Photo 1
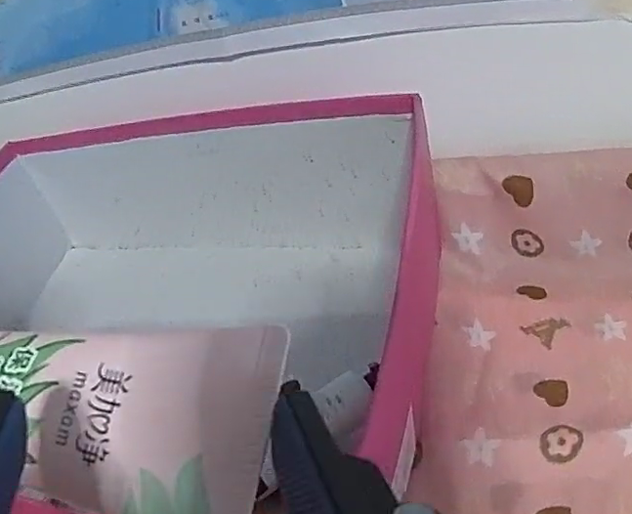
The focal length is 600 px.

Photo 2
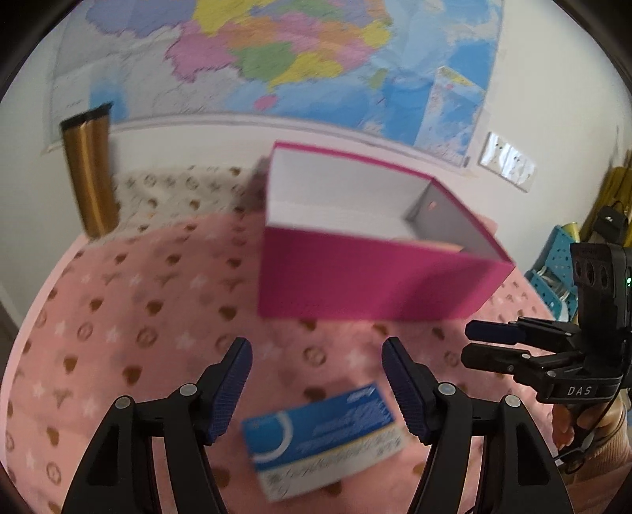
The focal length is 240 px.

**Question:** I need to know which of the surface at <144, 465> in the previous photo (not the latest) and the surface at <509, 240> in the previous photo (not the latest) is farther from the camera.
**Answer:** the surface at <509, 240> in the previous photo (not the latest)

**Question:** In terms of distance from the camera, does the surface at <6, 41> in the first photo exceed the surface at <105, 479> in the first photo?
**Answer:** yes

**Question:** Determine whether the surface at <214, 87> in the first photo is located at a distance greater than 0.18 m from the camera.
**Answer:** yes

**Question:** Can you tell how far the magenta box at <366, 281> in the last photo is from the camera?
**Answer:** ~0.210 m

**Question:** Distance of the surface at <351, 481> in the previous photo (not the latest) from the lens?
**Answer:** ~0.091 m

